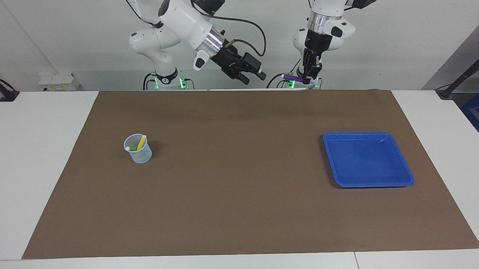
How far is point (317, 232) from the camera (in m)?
0.834
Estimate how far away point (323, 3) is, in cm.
59.9
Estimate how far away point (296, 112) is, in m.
1.166
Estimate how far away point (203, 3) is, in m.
0.637
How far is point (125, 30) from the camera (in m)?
1.586
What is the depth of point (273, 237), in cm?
82.0
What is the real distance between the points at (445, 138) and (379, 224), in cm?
61.2
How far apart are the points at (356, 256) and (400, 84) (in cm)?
194.2
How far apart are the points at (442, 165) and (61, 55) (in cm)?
244.1
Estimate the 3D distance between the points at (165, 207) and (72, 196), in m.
0.368
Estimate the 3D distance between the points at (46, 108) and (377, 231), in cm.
156.9
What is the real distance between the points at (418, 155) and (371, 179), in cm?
28.3
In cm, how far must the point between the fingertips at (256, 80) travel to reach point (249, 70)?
7.3
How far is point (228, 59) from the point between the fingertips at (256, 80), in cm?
13.6
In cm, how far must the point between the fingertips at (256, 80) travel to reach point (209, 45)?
20.2
